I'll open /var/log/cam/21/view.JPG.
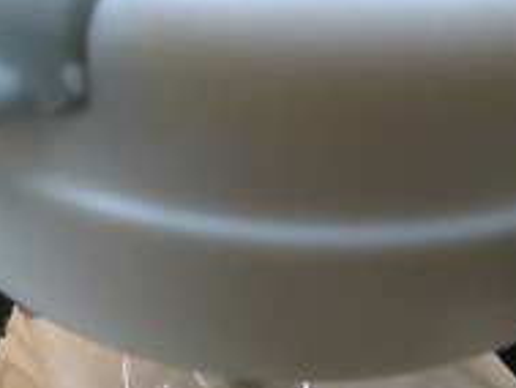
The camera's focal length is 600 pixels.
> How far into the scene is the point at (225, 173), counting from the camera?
The camera depth at the point at (225, 173) is 44 millimetres.
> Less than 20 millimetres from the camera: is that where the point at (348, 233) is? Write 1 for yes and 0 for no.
0
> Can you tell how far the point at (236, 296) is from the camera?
The point at (236, 296) is at a depth of 50 millimetres.
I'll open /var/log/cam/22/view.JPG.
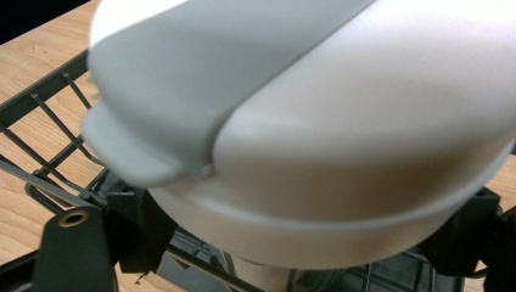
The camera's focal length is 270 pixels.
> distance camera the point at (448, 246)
The distance between the lens and the point at (448, 246) is 69 millimetres.
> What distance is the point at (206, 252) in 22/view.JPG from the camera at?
From the lens, the point at (206, 252) in 22/view.JPG is about 159 millimetres away.
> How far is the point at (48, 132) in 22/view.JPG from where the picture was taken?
From the lens, the point at (48, 132) in 22/view.JPG is about 256 millimetres away.
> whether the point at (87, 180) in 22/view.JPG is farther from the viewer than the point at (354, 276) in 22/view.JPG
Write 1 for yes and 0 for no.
1
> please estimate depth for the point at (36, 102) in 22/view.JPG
The distance between the lens and the point at (36, 102) in 22/view.JPG is 137 millimetres.
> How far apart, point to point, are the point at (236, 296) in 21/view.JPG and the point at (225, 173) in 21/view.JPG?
The estimated distance from the point at (225, 173) in 21/view.JPG to the point at (236, 296) in 21/view.JPG is 12 millimetres.
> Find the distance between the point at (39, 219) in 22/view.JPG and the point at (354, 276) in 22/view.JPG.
The point at (39, 219) in 22/view.JPG and the point at (354, 276) in 22/view.JPG sit about 225 millimetres from each other.
